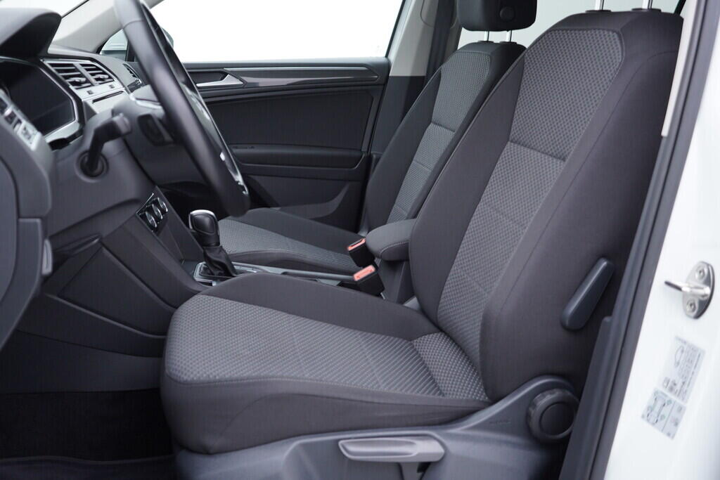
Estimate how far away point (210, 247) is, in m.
1.447
